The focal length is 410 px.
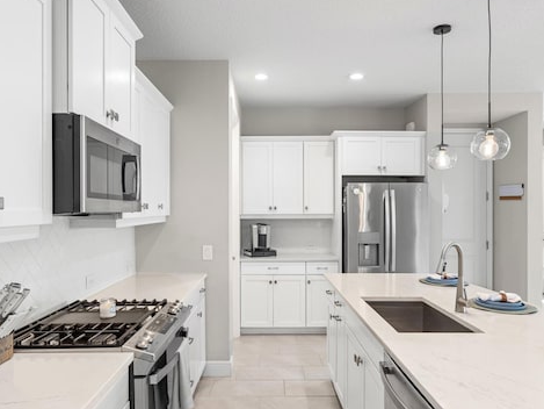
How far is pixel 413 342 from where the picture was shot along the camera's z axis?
1637 mm

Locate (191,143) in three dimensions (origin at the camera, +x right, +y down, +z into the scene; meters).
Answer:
(-0.69, -0.52, 3.54)

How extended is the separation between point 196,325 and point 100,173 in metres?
1.60

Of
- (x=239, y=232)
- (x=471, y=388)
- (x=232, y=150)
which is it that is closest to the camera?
(x=471, y=388)

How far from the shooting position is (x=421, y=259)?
451 centimetres

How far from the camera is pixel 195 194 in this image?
139 inches

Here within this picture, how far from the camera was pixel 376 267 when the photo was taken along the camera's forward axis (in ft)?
14.8

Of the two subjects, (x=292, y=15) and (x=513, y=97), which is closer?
(x=292, y=15)

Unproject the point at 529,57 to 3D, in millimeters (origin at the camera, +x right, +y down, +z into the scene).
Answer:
(2237, -1270, 3593)

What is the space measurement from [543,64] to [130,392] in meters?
4.24

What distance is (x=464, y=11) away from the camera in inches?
109

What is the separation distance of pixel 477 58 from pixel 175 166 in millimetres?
2786

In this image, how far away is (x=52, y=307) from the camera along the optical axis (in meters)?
2.13

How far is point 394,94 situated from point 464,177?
4.92 feet

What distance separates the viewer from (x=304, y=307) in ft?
15.4

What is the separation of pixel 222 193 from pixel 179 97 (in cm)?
91

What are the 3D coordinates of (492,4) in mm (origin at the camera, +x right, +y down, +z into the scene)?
(1417, -1283, 2675)

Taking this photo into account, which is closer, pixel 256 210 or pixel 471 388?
pixel 471 388

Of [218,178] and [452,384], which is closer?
[452,384]

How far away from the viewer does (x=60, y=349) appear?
156 cm

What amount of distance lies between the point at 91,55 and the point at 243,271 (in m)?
3.23

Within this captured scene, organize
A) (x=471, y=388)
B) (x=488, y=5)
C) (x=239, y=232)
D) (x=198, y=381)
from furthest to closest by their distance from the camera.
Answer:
(x=239, y=232) > (x=198, y=381) > (x=488, y=5) > (x=471, y=388)

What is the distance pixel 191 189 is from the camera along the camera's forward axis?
353cm
